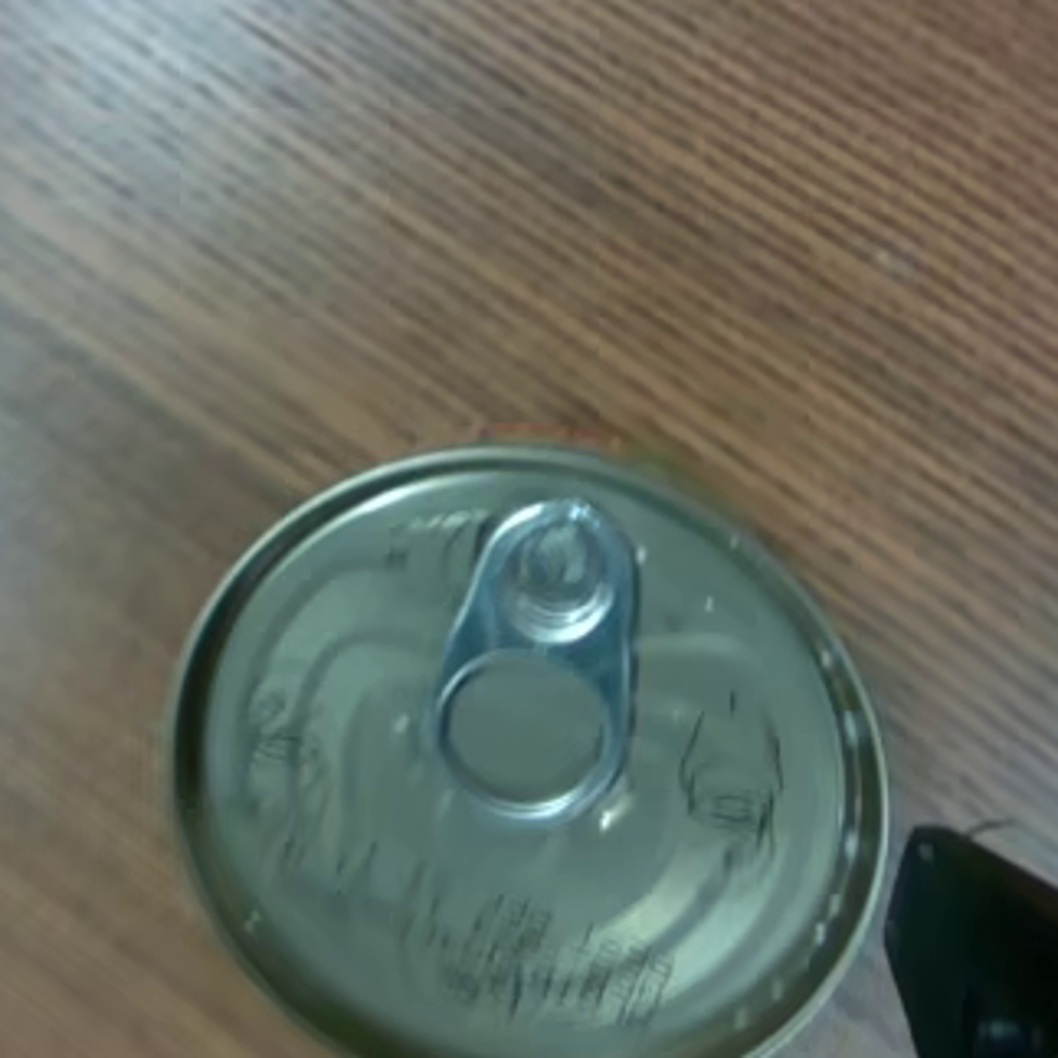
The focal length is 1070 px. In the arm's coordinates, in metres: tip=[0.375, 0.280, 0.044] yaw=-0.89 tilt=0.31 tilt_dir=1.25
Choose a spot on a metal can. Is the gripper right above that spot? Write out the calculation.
Metal can: pixel (414, 633)
Spot straight below the gripper: (446, 678)
Offset right in the image: about -0.002 m
Offset up in the image: about 0.012 m
Image right, in the arm's axes = (cos(yaw), sin(yaw)) = (cos(-0.89), sin(-0.89)) = (0.629, -0.777)
Image up, in the arm's axes = (-sin(yaw), cos(yaw)) = (0.777, 0.629)
Move = offset right * image right + offset up * image up = -0.002 * (0.629, -0.777) + 0.012 * (0.777, 0.629) = (0.008, 0.009) m
Target = tip + move = (0.375, 0.280) + (0.008, 0.009) = (0.383, 0.289) m
Distance to move = sqrt(0.008^2 + 0.009^2) = 0.012 m
Lined up (within 0.02 m)? 0.012 < 0.02, so yes
